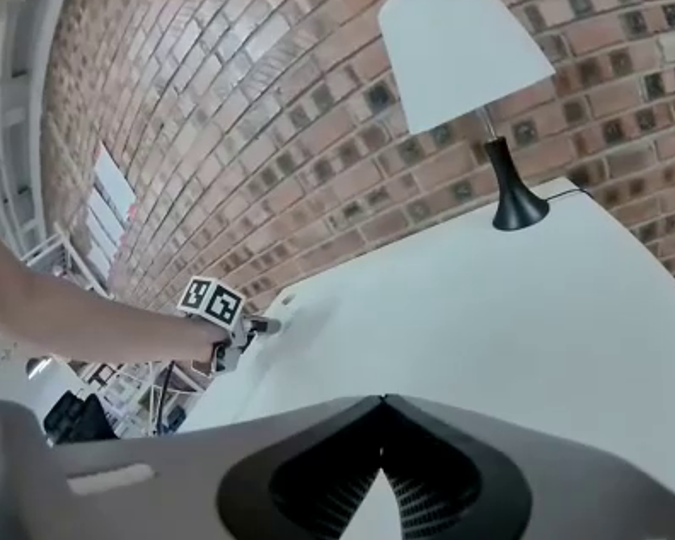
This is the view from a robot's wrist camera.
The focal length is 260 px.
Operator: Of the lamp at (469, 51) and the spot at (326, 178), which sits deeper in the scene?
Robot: spot at (326, 178)
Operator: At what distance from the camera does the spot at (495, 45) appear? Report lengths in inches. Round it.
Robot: 7
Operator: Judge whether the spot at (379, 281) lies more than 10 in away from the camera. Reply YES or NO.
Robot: YES
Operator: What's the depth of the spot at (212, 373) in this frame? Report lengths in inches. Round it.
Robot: 16
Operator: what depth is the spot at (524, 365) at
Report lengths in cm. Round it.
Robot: 18
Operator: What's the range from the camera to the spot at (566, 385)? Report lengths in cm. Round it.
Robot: 14
